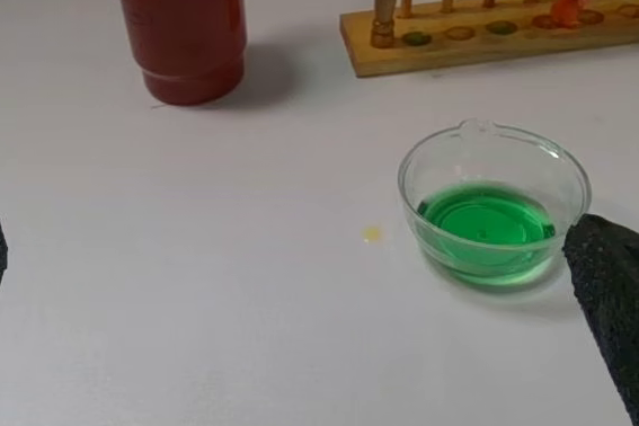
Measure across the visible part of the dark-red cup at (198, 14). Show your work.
Real size: about 7.3 cm
Endpoints: (124, 18), (243, 12)
Size in the image = sqrt((243 - 124)^2 + (18 - 12)^2) = 119 px
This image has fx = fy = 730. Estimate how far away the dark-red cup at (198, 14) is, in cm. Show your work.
Depth = focal length * real size / size in the image = 730 * 7.3 / 119 = 44.8 cm
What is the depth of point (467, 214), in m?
0.385
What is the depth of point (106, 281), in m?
0.382
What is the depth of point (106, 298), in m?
0.375
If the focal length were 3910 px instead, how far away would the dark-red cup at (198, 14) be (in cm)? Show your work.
Depth = focal length * real size / size in the image = 3910 * 7.3 / 119 = 239.9 cm
